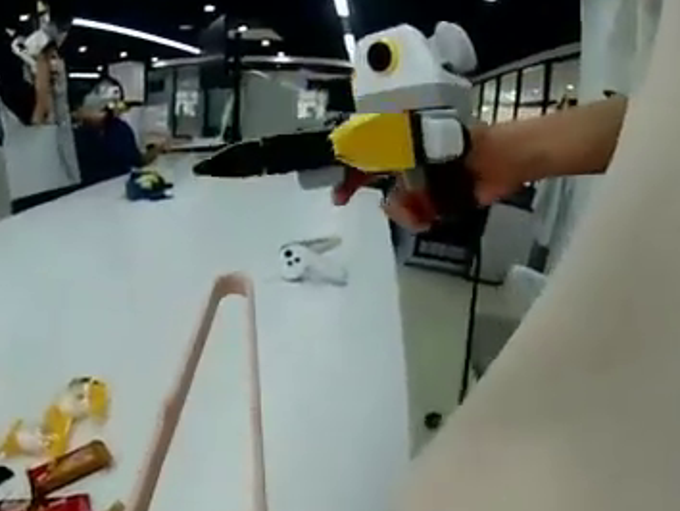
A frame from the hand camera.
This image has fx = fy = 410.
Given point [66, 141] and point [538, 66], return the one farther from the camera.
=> point [538, 66]
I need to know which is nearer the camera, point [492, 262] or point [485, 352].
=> point [485, 352]
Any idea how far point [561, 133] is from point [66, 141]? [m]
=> about 1.64 m
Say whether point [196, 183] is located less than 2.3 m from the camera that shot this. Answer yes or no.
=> yes
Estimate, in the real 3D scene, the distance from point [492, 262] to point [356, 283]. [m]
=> about 2.50 m
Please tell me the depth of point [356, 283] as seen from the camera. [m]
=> about 0.75 m
